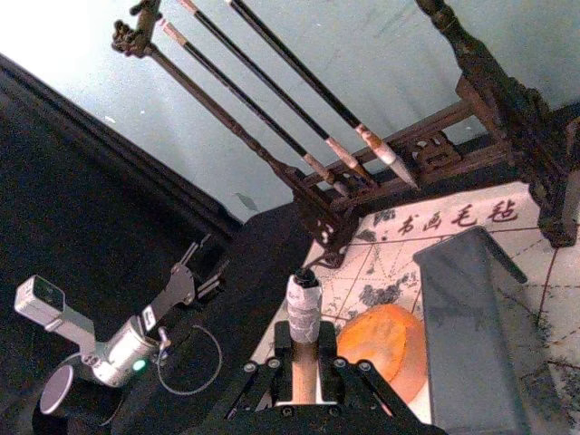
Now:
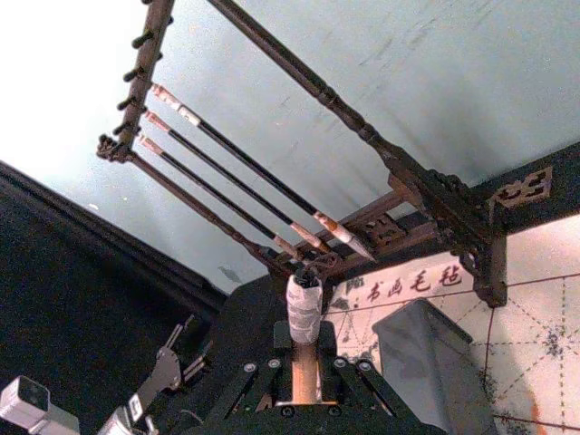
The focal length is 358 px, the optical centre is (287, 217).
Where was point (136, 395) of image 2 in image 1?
[149, 307]
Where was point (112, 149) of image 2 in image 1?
[129, 38]
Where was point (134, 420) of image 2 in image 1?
[147, 329]
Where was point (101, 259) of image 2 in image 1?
[116, 175]
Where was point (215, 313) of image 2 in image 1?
[229, 240]
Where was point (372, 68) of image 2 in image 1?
out of view
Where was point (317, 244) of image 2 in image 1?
[353, 164]
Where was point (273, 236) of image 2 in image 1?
[303, 154]
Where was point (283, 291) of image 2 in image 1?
[306, 216]
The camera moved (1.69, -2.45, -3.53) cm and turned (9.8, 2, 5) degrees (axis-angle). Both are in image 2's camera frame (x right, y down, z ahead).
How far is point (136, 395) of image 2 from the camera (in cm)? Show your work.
Same point in image 1: (149, 307)
Lens distortion: small
With the camera's turn undone = (149, 307) rotated by (-9.8, -2, -5) degrees = (137, 391)
Disparity in y = 391 - 395 = -4 px, too small to triangulate
Estimated depth: about 48.0 cm
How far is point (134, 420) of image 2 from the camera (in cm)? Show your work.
Same point in image 1: (147, 329)
Lens distortion: small
With the camera's turn undone = (147, 329) rotated by (-9.8, -2, -5) degrees = (135, 417)
Disparity in y = 417 - 420 = -3 px, too small to triangulate
Estimated depth: about 44.7 cm
